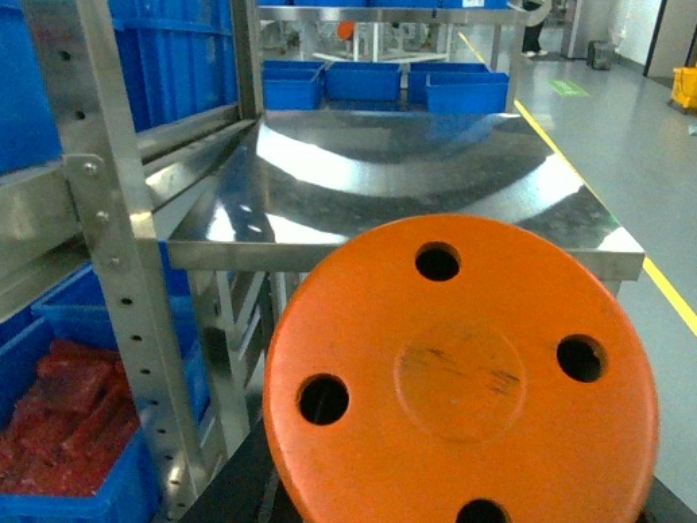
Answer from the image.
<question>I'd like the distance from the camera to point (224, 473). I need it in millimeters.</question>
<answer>72</answer>
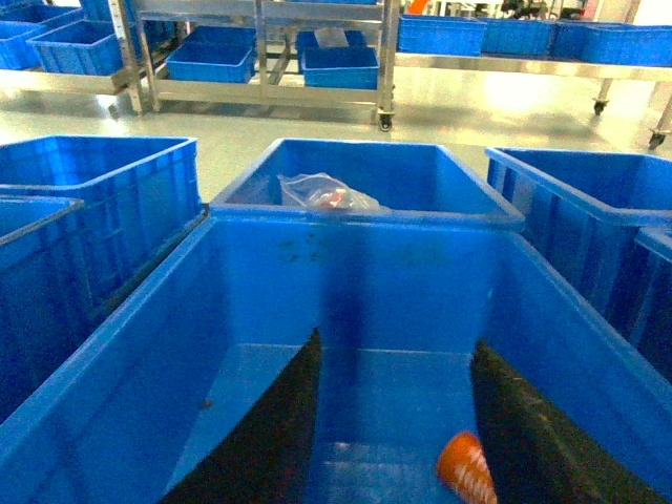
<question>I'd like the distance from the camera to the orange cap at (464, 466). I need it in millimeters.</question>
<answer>321</answer>
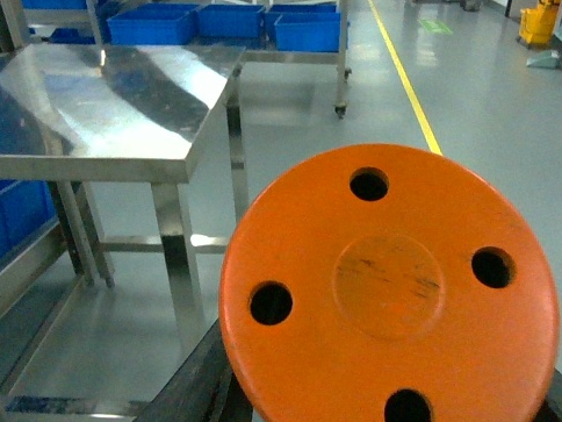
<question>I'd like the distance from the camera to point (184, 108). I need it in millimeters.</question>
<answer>795</answer>
